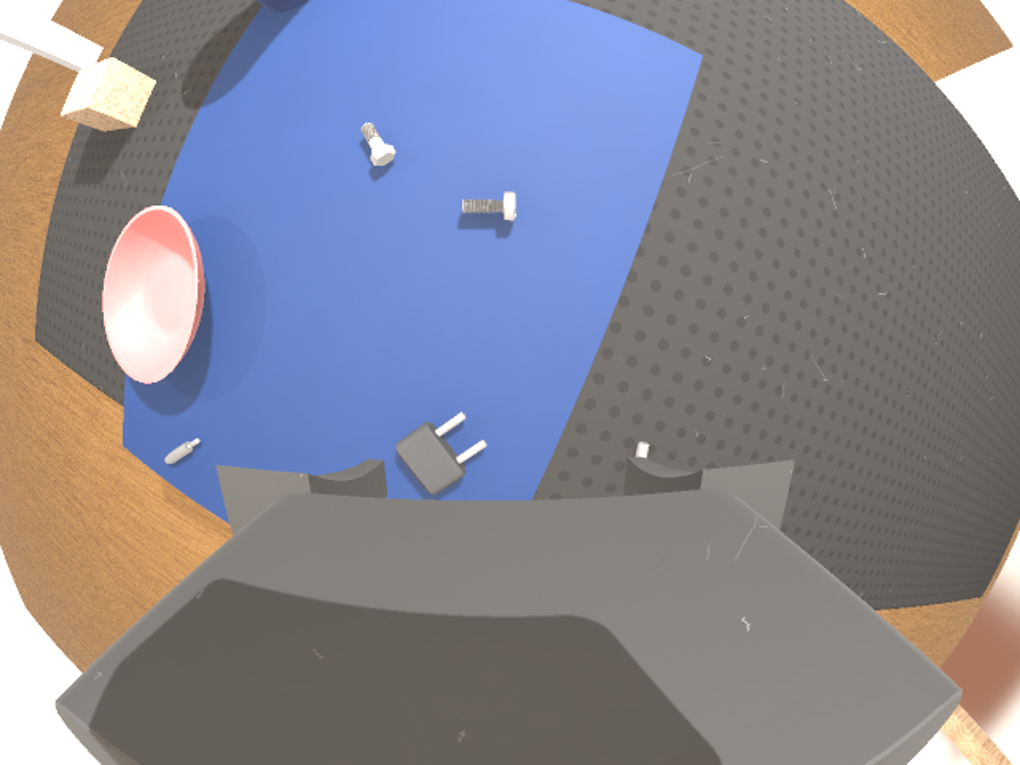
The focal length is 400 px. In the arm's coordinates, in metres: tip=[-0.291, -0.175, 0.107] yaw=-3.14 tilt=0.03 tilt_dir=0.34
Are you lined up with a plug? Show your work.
Plug: pixel (180, 451)
Going straight down, the gripper lands at: (509, 418)
Error right in the image ≈ -0.243 m
Error up in the image ≈ -0.030 m
Image right, in the arm's axes = (cos(yaw), sin(yaw)) = (cos(-3.14), sin(-3.14)) = (-1.000, -0.002)
Image up, in the arm's axes = (-sin(yaw), cos(yaw)) = (0.002, -1.000)
Move = error right · image right + error up · image up = -0.243 · (-1.000, -0.002) + (-0.030) · (0.002, -1.000) = (0.243, 0.030) m
Goal = tip + move = (-0.291, -0.175) + (0.243, 0.030) = (-0.048, -0.145) m
Distance to move = √(0.243² + 0.030²) = 0.245 m
Lined up (within 0.02 m)? 0.245 ≥ 0.02, so no
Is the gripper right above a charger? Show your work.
Charger: pixel (435, 455)
Going straight down, the gripper lands at: (509, 418)
Error right in the image ≈ -0.040 m
Error up in the image ≈ -0.017 m
Image right, in the arm's axes = (cos(yaw), sin(yaw)) = (cos(-3.14), sin(-3.14)) = (-1.000, -0.002)
Image up, in the arm's axes = (-sin(yaw), cos(yaw)) = (0.002, -1.000)
Move = error right · image right + error up · image up = -0.040 · (-1.000, -0.002) + (-0.017) · (0.002, -1.000) = (0.040, 0.017) m
Goal = tip + move = (-0.291, -0.175) + (0.040, 0.017) = (-0.251, -0.158) m
Distance to move = √(0.040² + 0.017²) = 0.043 m
Lined up (within 0.02 m)? 0.043 ≥ 0.02, so no
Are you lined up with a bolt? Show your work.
Bolt: pixel (493, 206)
Going straight down, the gripper lands at: (509, 418)
Error right in the image ≈ -0.008 m
Error up in the image ≈ 0.114 m
Image right, in the arm's axes = (cos(yaw), sin(yaw)) = (cos(-3.14), sin(-3.14)) = (-1.000, -0.002)
Image up, in the arm's axes = (-sin(yaw), cos(yaw)) = (0.002, -1.000)
Move = error right · image right + error up · image up = -0.008 · (-1.000, -0.002) + 0.114 · (0.002, -1.000) = (0.008, -0.114) m
Goal = tip + move = (-0.291, -0.175) + (0.008, -0.114) = (-0.283, -0.289) m
Distance to move = √(0.008² + (-0.114)²) = 0.114 m
Lined up (within 0.02 m)? 0.114 ≥ 0.02, so no
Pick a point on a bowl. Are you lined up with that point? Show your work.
Bowl: pixel (153, 294)
Going straight down, the gripper lands at: (509, 418)
Error right in the image ≈ -0.263 m
Error up in the image ≈ 0.088 m
Image right, in the arm's axes = (cos(yaw), sin(yaw)) = (cos(-3.14), sin(-3.14)) = (-1.000, -0.002)
Image up, in the arm's axes = (-sin(yaw), cos(yaw)) = (0.002, -1.000)
Move = error right · image right + error up · image up = -0.263 · (-1.000, -0.002) + 0.088 · (0.002, -1.000) = (0.263, -0.087) m
Goal = tip + move = (-0.291, -0.175) + (0.263, -0.087) = (-0.028, -0.262) m
Distance to move = √(0.263² + (-0.087)²) = 0.277 m
Lined up (within 0.02 m)? 0.277 ≥ 0.02, so no
